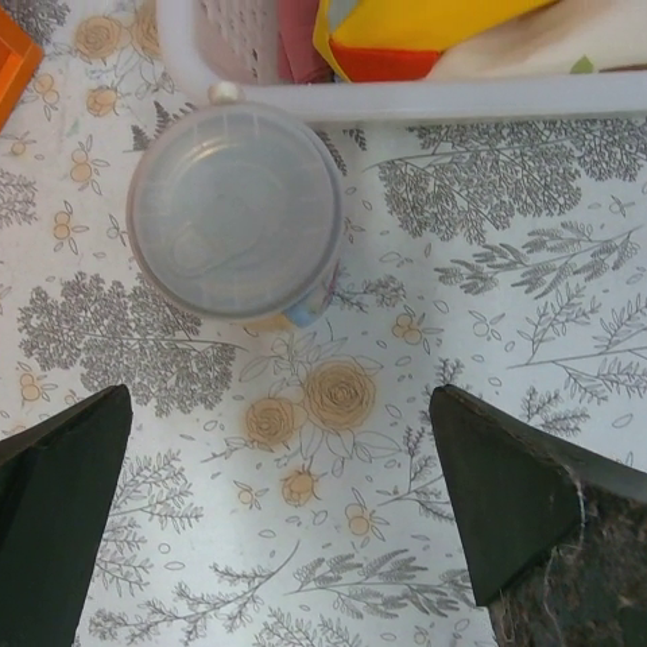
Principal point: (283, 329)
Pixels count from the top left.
Q: Find the displacement vector from the gripper fingertips to the translucent white lid, in m, with components along the camera axes, x right, y forward, z up.
A: [-0.013, 0.005, 0.054]
